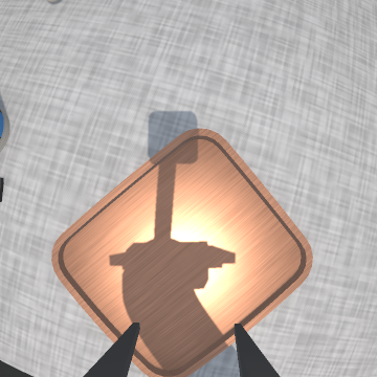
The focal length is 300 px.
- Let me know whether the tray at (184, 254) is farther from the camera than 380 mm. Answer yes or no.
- no
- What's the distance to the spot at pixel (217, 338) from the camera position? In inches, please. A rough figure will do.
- 12 in
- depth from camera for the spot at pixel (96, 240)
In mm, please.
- 302 mm
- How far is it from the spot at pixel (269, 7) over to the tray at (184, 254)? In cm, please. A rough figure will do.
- 33 cm
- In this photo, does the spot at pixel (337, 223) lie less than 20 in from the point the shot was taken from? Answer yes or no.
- yes
